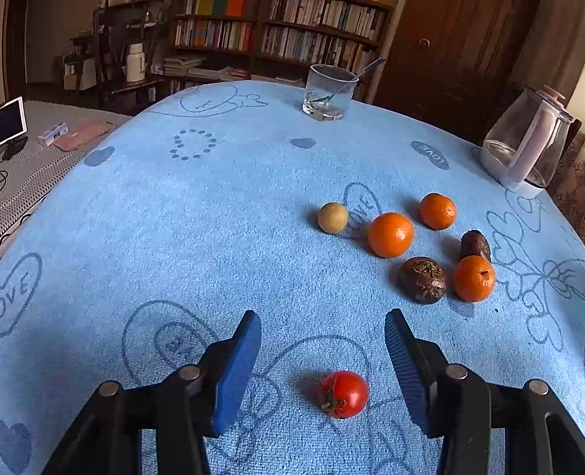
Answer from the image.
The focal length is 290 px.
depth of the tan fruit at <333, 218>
0.230 metres
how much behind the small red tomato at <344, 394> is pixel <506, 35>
1.040 metres
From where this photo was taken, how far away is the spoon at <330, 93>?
0.391 metres
